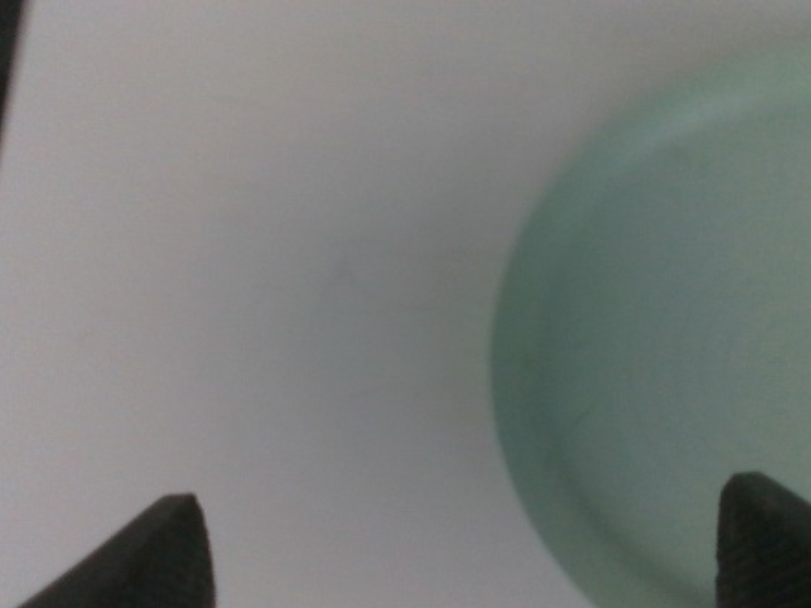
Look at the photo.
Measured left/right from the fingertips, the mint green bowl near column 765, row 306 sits 9.0 centimetres to the right.
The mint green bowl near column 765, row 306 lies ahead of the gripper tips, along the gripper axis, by 12.9 centimetres.
